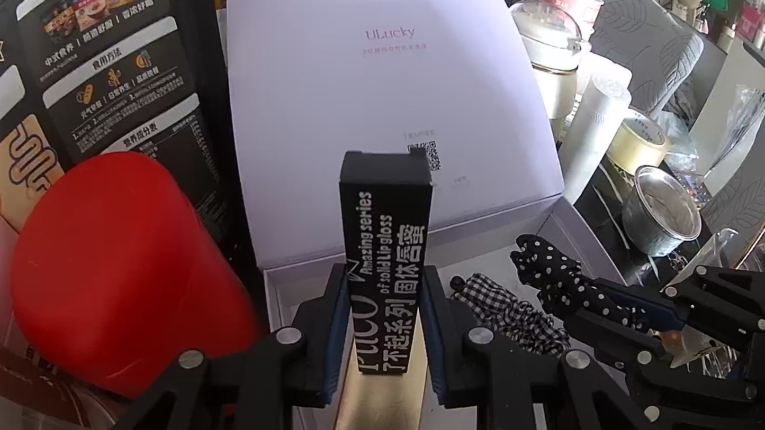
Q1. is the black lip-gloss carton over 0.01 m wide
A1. Yes.

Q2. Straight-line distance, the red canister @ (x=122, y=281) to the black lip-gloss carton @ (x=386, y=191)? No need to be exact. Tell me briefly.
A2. About 0.09 m, straight-line.

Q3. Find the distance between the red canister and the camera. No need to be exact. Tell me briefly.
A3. 0.08 m, roughly.

